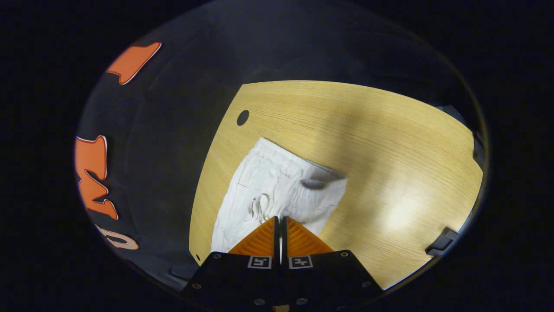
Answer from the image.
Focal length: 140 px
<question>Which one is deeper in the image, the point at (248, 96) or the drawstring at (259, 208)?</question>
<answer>The point at (248, 96) lies farther out.</answer>
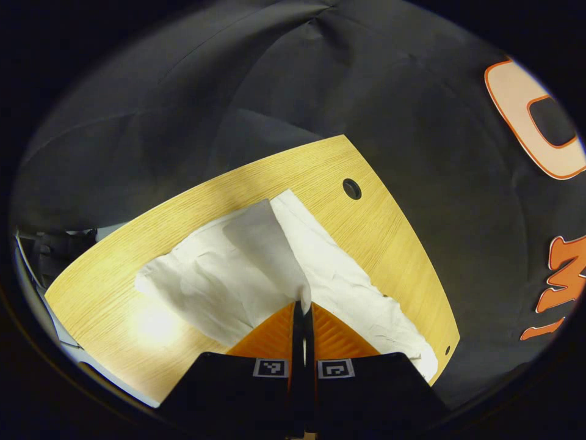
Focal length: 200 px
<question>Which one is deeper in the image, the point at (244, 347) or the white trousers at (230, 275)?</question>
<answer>The white trousers at (230, 275) lies farther out.</answer>
